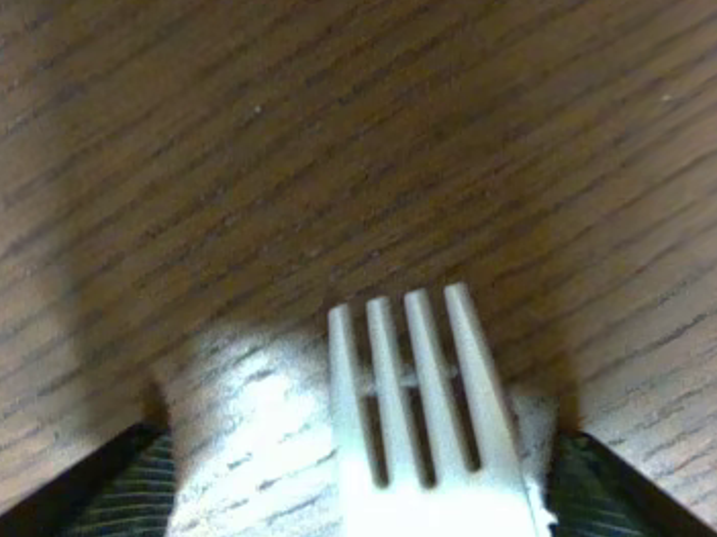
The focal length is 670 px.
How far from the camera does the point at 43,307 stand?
0.09 m

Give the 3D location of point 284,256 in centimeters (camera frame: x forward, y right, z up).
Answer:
(8.7, -1.0, 0.2)

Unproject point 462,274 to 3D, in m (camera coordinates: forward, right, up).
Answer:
(0.087, 0.014, -0.001)

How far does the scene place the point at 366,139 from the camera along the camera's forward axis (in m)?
0.08

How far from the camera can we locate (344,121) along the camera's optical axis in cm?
8.0

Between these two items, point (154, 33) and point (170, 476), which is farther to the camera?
point (170, 476)

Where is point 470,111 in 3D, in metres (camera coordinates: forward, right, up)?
(0.080, 0.014, 0.019)

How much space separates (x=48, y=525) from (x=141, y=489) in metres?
0.02

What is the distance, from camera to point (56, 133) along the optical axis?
8.1 cm

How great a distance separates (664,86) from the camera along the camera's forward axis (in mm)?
78

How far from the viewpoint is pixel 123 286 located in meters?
0.09

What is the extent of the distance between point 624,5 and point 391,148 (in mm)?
32

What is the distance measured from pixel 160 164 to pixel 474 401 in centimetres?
5.1

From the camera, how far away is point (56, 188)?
8.4 centimetres

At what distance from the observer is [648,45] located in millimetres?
77

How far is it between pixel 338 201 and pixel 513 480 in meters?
0.04

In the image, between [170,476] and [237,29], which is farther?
[170,476]

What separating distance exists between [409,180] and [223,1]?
3.1cm

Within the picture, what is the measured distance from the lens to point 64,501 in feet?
0.25
